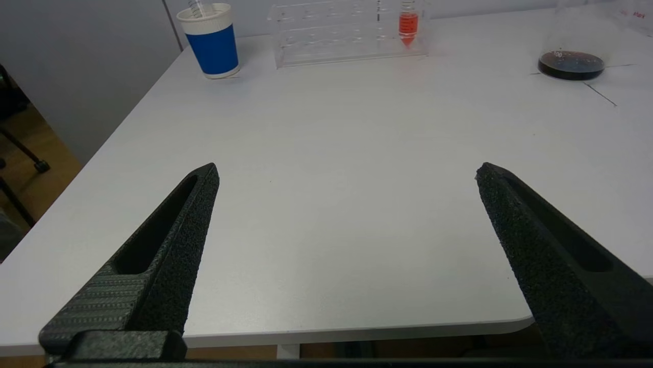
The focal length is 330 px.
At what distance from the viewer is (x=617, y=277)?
70 millimetres

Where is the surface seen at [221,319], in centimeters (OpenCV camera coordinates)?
(-6.8, 9.2, 22.0)

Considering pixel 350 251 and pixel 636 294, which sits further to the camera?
pixel 350 251

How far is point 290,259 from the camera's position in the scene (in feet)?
0.82

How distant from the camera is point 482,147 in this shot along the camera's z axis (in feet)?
1.08

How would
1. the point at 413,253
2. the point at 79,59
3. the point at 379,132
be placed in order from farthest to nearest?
the point at 79,59 > the point at 379,132 > the point at 413,253

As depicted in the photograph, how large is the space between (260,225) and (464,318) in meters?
0.17

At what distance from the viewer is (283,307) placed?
0.22 m

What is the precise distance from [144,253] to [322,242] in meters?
0.19

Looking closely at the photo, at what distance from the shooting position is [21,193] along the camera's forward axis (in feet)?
5.33

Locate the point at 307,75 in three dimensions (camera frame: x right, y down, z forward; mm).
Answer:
(-24, -161, 501)

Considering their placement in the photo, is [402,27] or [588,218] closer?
[588,218]

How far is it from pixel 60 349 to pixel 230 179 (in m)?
0.28

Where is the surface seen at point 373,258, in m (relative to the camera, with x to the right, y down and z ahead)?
(0.037, 0.057, 0.245)

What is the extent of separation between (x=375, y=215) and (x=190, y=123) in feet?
0.93

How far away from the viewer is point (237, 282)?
241mm

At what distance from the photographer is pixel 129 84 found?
0.78 m

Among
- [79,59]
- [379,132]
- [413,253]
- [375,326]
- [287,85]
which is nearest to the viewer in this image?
[375,326]

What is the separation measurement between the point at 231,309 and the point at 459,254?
0.17 metres

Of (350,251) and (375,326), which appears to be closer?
(375,326)

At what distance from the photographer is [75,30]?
68.9cm

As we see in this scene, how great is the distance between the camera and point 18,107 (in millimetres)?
2410

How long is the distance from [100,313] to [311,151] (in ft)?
0.97
